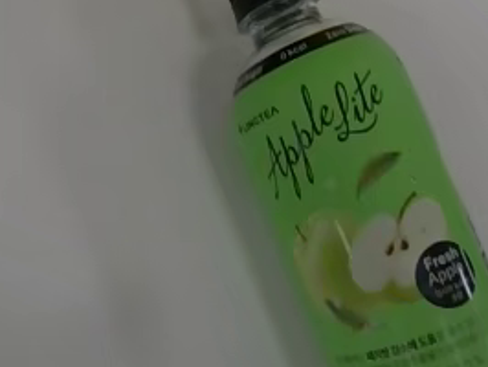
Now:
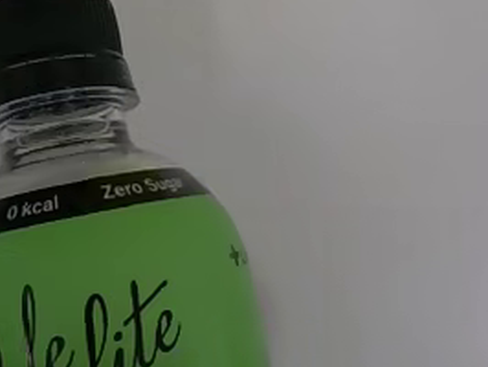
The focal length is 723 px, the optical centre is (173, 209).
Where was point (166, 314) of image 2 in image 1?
[373, 86]
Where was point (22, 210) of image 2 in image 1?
[288, 53]
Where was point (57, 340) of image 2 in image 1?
[324, 107]
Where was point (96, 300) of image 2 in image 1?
[338, 84]
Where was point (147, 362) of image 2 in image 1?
[370, 109]
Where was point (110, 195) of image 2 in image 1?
[331, 36]
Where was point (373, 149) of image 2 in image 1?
[452, 9]
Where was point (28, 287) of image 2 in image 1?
[303, 85]
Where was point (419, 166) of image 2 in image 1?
[484, 14]
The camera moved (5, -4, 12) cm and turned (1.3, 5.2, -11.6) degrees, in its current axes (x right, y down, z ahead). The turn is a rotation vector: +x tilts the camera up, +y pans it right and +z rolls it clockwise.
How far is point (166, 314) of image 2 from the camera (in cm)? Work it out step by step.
Same point in image 1: (373, 86)
Lens distortion: small
With the camera's turn undone = (373, 86) rotated by (-1.3, -5.2, 11.6) degrees = (322, 140)
Parallax in y = 140 - 314 = -174 px
Pixels from centre = 140 - 209 = -69 px
Depth = (focal length · move down - pixels from centre · move ahead) / parallax = (723 · (-4) - (-69) · 12) / (-174) = (-2892 - (-828)) / (-174) = -2064 / (-174) = 11.9 cm
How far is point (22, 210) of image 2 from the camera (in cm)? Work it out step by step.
Same point in image 1: (288, 53)
Lens distortion: small
With the camera's turn undone = (288, 53) rotated by (-1.3, -5.2, 11.6) degrees = (248, 91)
Parallax in x = 248 - 22 = 226 px
Pixels from centre = 248 - 173 = 75 px
Depth = (focal length · move right - pixels from centre · move ahead) / parallax = (723 · 5 - 75 · 12) / 226 = (3615 - 900) / 226 = 2715 / 226 = 12.0 cm
